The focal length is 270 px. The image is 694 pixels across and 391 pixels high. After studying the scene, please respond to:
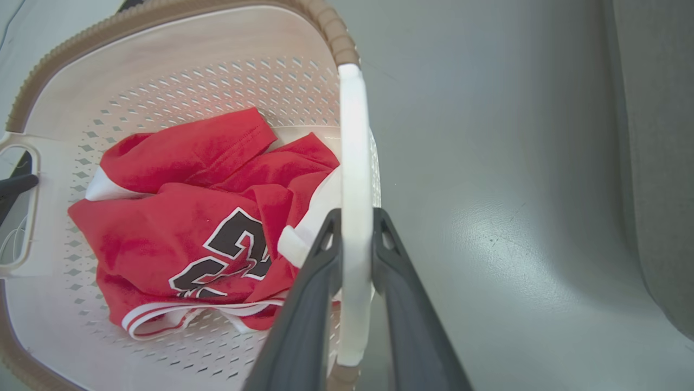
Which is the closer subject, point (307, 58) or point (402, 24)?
point (307, 58)

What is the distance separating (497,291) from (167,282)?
254 millimetres

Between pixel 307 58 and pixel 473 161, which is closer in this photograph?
pixel 307 58

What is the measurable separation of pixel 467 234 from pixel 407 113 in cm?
12.0

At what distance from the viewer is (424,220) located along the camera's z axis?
0.232m

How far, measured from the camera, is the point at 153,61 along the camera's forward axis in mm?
177

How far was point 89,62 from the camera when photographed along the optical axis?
170 millimetres

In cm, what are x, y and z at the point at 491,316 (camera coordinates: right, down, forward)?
(11.7, 9.9, 21.1)

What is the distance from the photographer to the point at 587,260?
196 millimetres

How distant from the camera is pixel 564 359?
195 millimetres

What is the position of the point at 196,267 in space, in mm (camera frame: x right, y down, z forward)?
(-110, 54, 191)

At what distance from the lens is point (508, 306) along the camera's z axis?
20.9cm

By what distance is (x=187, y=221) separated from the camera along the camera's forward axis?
18.5 centimetres

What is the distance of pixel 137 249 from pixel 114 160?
0.075 m

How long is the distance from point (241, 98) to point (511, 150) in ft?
0.750

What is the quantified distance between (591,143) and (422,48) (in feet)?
0.537

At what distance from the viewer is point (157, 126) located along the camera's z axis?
0.230 metres

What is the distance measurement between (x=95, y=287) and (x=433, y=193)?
0.306 metres

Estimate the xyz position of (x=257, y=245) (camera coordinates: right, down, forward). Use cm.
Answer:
(-6.9, 4.0, 20.5)

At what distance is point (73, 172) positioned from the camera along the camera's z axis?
0.683ft
